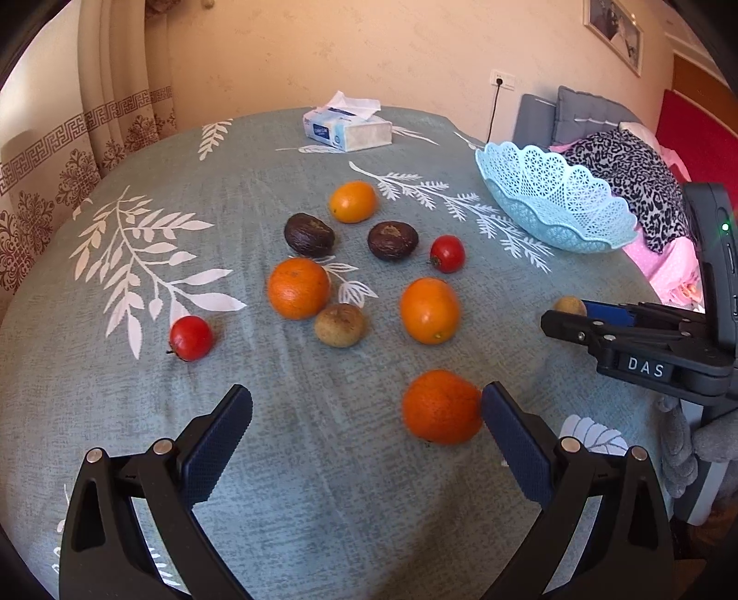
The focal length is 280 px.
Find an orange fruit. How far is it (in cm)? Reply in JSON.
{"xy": [442, 407], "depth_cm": 10.9}
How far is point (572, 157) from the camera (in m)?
1.05
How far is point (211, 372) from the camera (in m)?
0.15
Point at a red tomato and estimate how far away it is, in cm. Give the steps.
Pixel: (447, 250)
Edge pixels: (447, 235), (447, 273)
Apparent size = 273 - 235 = 38 px
Real size: about 2.9 cm
Distance from the camera = focal length * real size / apparent size = 280 * 2.9 / 38 = 21.4 cm
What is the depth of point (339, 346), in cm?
16.1
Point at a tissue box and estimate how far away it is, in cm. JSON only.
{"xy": [336, 128], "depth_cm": 34.9}
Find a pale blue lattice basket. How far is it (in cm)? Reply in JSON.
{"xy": [565, 207], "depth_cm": 30.3}
